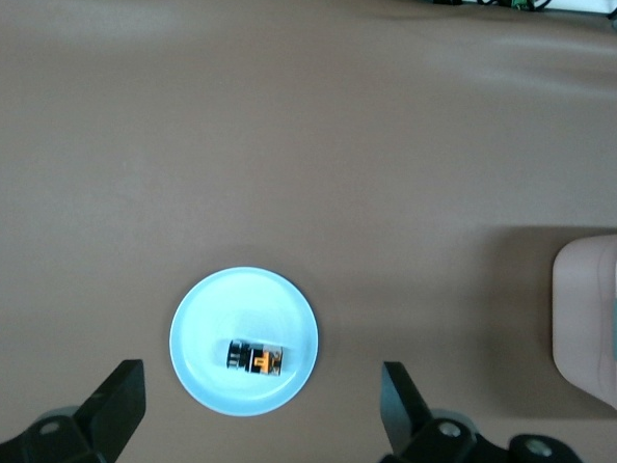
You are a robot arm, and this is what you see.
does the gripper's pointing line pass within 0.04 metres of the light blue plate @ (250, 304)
no
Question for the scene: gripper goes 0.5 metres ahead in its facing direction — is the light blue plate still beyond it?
no
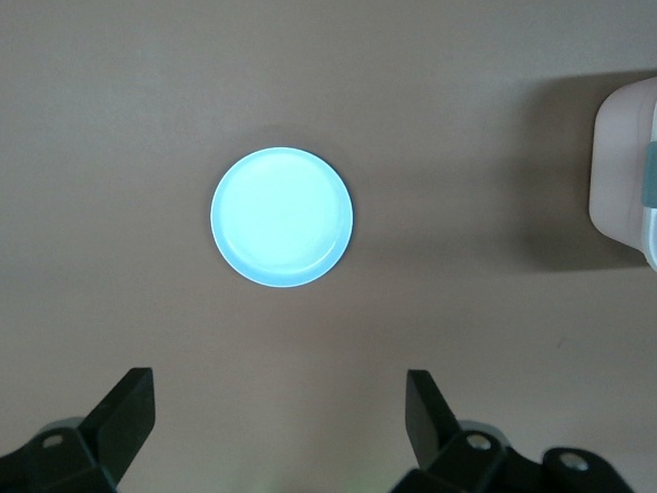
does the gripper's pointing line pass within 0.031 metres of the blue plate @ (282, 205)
no
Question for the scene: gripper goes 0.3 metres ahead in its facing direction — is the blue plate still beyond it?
yes
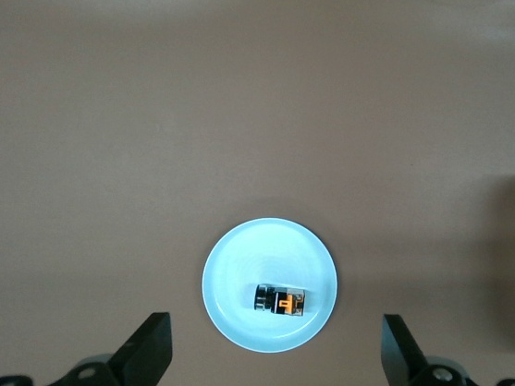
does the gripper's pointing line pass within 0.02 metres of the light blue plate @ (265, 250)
no
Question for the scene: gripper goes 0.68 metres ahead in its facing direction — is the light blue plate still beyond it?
no
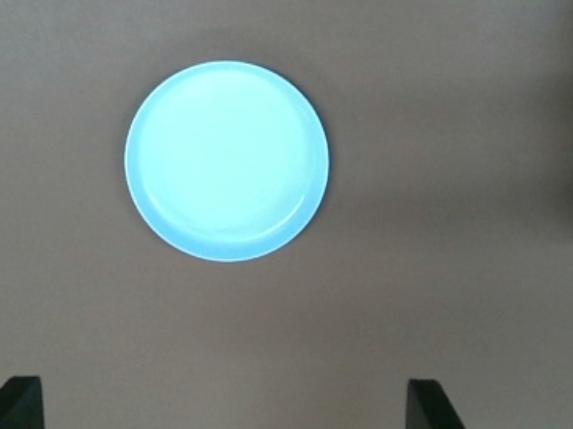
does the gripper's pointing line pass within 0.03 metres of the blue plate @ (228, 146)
no
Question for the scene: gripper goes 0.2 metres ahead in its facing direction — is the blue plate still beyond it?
yes
